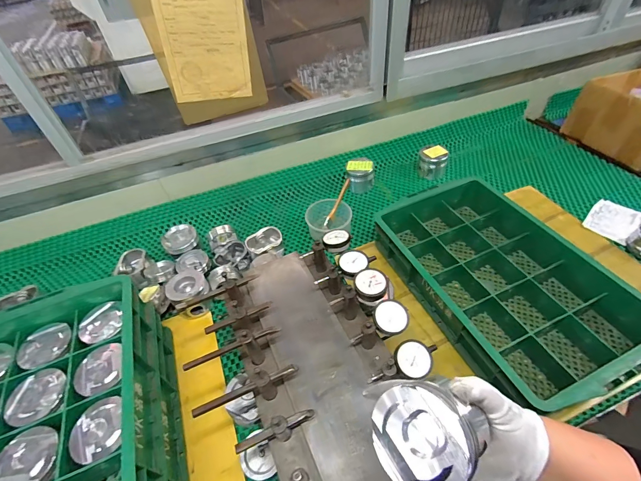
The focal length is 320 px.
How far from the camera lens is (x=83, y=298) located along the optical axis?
61.1cm

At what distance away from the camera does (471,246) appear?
808mm

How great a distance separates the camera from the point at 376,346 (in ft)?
1.719

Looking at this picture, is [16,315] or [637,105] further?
[637,105]

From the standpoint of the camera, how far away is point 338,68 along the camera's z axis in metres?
1.929

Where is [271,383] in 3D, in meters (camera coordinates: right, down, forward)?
(-0.072, 0.207, 0.466)

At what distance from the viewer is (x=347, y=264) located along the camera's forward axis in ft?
1.856

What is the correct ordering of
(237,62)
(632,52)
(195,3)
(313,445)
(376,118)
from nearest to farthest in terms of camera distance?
(313,445) < (195,3) < (237,62) < (376,118) < (632,52)

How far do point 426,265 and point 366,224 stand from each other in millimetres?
217

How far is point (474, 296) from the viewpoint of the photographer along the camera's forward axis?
70.7 cm

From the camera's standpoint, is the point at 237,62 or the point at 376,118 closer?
the point at 237,62

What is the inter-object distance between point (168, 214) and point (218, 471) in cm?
67.3

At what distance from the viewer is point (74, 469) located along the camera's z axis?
0.427 meters

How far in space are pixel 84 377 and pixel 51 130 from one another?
1.777 feet

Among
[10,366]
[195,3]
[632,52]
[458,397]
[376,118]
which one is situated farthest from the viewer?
[632,52]

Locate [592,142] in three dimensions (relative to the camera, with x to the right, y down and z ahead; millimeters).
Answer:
(941, -339, 1105)

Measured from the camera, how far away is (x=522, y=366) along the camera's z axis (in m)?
0.601

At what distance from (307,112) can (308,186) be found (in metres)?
0.224

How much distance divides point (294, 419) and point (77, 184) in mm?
917

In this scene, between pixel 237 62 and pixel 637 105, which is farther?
pixel 637 105

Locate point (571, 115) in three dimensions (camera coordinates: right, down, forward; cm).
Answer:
(91.2, -45.2, 116.2)

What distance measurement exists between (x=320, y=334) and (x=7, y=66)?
77.8 cm

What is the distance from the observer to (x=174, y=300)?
0.706 metres
